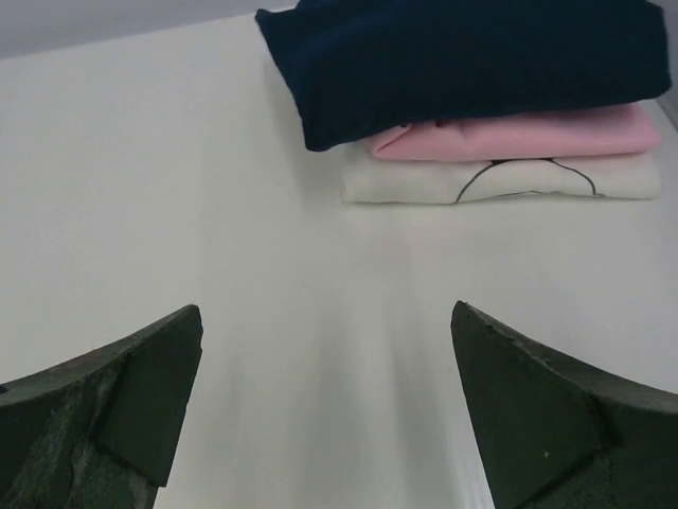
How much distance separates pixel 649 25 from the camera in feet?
0.78

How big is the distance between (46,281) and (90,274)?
0.122 ft

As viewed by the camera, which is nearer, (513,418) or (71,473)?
(71,473)

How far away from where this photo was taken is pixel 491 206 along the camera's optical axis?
0.958 feet

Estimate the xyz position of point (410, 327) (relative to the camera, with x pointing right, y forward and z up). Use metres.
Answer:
(0.044, 0.256, -0.043)

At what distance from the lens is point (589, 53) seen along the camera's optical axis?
0.24 m

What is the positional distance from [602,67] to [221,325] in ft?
0.92

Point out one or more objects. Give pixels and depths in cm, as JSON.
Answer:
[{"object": "white printed t-shirt", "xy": [413, 182], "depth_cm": 28.4}, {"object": "light pink t-shirt", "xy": [519, 135], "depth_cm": 25.7}, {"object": "folded dark navy t-shirt", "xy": [466, 64], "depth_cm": 23.7}]

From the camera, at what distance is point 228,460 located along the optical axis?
23.3 centimetres

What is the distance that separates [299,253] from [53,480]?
23.1cm

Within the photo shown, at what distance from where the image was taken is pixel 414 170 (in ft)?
0.92

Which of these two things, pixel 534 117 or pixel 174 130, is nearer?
pixel 534 117

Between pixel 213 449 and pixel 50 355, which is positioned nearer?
pixel 213 449

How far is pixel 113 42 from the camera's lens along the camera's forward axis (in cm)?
48.7

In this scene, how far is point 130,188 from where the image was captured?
1.164ft

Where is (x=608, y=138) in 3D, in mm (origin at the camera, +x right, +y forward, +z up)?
(173, 263, 77)

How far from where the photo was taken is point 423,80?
23.8cm

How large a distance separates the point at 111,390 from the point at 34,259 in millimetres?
315
